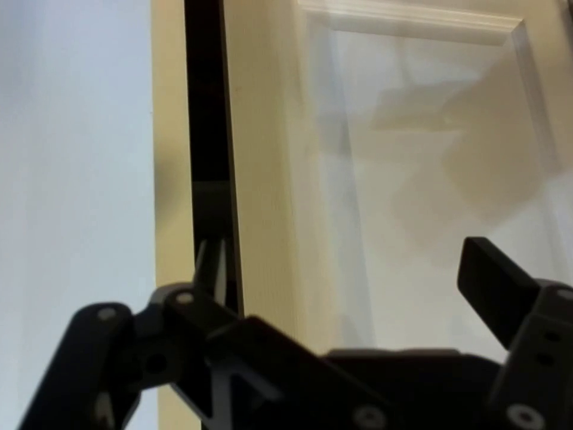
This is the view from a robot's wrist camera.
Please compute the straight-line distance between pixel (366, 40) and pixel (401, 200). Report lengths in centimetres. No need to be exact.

18

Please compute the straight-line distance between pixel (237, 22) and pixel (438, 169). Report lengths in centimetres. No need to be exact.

26

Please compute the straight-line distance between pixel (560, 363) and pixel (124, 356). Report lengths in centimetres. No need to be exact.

9

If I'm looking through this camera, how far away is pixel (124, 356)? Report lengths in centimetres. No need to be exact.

10

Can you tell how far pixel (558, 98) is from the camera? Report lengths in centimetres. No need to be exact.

55

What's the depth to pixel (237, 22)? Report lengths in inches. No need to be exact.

17

